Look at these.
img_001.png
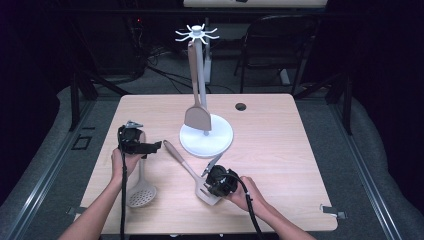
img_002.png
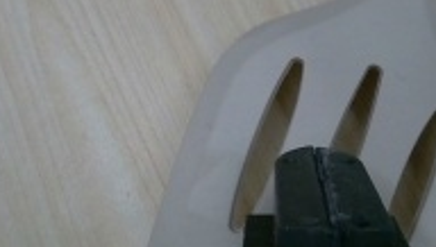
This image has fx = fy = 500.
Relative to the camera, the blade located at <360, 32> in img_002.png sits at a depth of 140 mm.
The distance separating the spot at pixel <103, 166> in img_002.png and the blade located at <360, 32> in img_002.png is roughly 85 mm.
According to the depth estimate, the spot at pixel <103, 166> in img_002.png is 150 mm from the camera.
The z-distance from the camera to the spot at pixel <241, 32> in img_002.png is 152 mm.
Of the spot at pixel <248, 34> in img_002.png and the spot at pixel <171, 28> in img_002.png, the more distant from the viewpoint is the spot at pixel <171, 28> in img_002.png.
